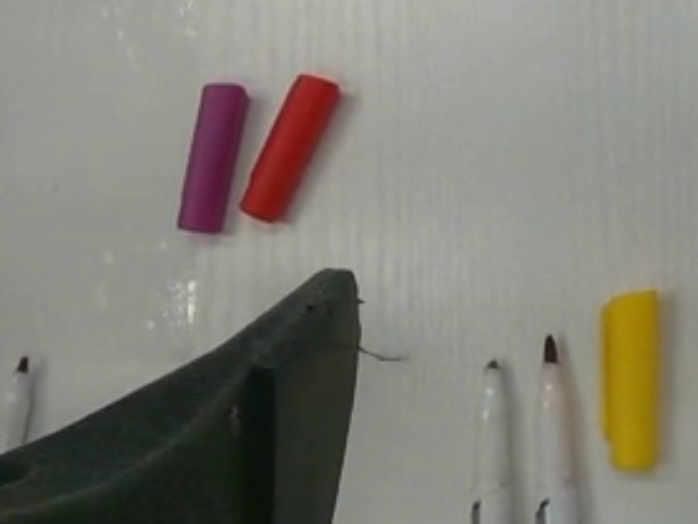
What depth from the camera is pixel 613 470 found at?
9.11 inches

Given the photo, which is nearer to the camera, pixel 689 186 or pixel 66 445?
pixel 66 445

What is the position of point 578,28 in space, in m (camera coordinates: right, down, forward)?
(0.057, -0.059, 0.241)

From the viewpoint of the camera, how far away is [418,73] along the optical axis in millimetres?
260

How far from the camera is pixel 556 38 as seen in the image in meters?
0.243

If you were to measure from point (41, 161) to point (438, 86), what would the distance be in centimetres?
12.8

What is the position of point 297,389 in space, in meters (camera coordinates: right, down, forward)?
(-0.005, 0.014, 0.116)

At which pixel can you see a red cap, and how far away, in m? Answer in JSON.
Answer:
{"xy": [289, 144], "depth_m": 0.268}

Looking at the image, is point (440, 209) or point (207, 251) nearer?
point (440, 209)

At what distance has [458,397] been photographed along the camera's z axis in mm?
250

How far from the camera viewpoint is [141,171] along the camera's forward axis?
0.298 m

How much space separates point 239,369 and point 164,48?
208 millimetres

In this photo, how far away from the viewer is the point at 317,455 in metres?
0.126

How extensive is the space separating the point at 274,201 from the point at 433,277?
0.158 ft

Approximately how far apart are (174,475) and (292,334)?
3.7cm

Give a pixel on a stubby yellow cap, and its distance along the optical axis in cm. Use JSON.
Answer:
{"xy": [628, 379], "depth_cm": 22.5}

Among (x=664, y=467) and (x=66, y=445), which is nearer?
(x=66, y=445)

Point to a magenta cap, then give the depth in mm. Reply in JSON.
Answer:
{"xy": [214, 156], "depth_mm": 279}

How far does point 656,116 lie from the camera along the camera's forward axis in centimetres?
23.1

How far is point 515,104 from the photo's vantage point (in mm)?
247
